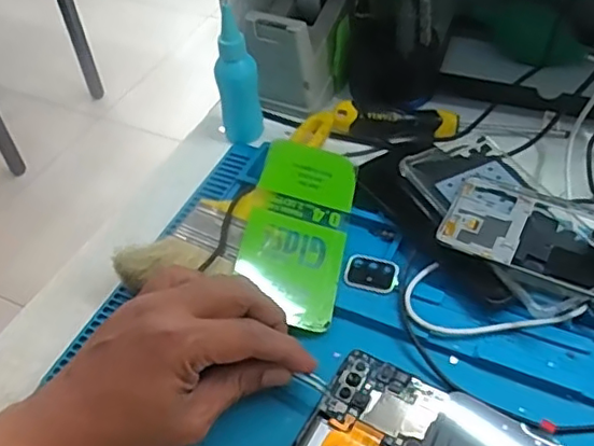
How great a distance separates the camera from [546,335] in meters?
0.400

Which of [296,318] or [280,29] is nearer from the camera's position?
[296,318]

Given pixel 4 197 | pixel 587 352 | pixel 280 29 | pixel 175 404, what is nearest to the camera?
pixel 175 404

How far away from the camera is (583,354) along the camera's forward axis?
0.389 metres

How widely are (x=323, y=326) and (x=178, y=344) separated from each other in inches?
4.79

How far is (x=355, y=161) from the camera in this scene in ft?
1.641

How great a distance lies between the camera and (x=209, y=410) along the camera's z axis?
0.349m

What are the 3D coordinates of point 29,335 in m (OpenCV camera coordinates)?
(-0.183, 0.077, 0.433)

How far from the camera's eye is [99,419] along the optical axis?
0.317m

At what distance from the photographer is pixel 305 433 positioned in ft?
1.207

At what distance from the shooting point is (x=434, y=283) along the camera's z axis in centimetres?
43.7

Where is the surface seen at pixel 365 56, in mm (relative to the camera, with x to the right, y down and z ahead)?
(64, -155, 589)

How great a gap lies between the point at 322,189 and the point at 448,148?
0.107 m

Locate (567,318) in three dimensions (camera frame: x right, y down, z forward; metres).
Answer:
(0.172, 0.061, 0.403)

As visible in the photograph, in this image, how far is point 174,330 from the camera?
32.8 cm

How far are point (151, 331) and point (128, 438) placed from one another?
0.185ft

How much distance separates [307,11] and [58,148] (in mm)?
1371

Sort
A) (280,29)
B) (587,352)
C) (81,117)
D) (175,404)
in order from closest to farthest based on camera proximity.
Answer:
(175,404) < (587,352) < (280,29) < (81,117)

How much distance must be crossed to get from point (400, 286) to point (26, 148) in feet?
5.237

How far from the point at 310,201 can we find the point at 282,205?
0.022 m

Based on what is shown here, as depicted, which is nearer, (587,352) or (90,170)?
(587,352)

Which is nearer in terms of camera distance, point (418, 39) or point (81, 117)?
point (418, 39)

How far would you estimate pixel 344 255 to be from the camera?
44.8 cm
